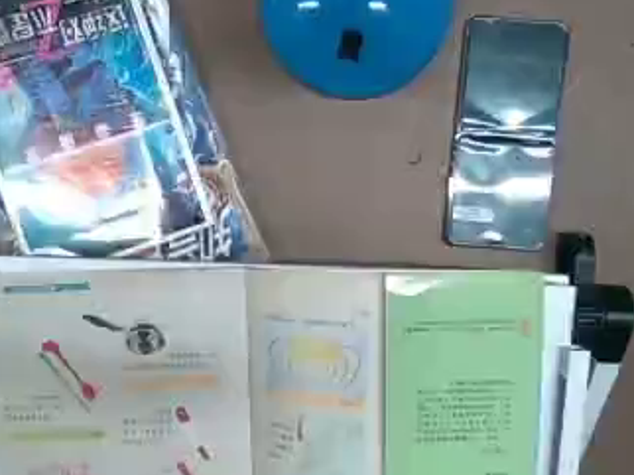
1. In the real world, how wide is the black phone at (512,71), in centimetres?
7.6cm
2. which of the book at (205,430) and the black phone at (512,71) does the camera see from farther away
The black phone
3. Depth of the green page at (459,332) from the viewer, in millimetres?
421mm
